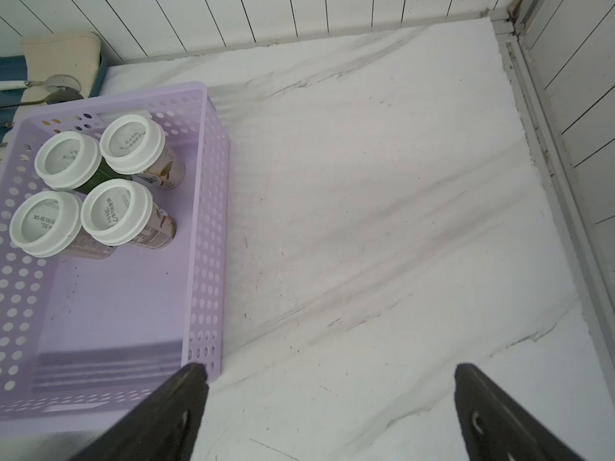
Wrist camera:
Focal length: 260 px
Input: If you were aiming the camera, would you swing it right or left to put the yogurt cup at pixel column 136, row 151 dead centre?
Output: left
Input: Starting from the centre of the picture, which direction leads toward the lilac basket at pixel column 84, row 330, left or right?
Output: left
